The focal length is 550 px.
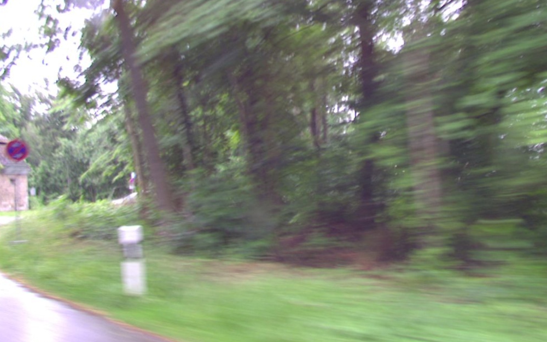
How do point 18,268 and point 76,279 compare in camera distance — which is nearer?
point 76,279

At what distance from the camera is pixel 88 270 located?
9109 millimetres

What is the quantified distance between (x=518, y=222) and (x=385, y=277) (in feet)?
21.2

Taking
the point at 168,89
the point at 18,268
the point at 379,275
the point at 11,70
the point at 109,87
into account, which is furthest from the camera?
the point at 11,70

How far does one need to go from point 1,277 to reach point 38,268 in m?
1.62

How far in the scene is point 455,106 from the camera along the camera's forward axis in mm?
10913

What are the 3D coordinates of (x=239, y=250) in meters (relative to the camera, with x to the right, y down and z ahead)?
(-0.70, 1.71, 12.06)

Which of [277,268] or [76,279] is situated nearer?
[76,279]

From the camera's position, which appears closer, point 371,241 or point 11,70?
point 371,241

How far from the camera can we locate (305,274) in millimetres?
10956

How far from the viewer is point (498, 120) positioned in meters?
19.1

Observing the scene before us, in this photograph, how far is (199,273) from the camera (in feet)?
30.7

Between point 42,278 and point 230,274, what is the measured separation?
135 inches

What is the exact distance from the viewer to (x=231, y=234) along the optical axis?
11.5 m

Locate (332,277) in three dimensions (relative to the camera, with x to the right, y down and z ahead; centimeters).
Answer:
(114, 196, 1026)

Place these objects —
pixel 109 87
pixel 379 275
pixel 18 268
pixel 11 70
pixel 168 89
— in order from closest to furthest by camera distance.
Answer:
pixel 379 275 < pixel 18 268 < pixel 109 87 < pixel 168 89 < pixel 11 70

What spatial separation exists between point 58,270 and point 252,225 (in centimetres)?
399

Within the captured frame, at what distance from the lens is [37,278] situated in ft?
32.9

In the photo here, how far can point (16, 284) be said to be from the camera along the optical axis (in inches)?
420

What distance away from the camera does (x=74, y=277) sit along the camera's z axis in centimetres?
998

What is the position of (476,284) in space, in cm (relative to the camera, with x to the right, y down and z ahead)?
(384, 208, 997)

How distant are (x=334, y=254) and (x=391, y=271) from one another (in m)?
2.13

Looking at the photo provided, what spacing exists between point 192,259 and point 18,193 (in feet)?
195
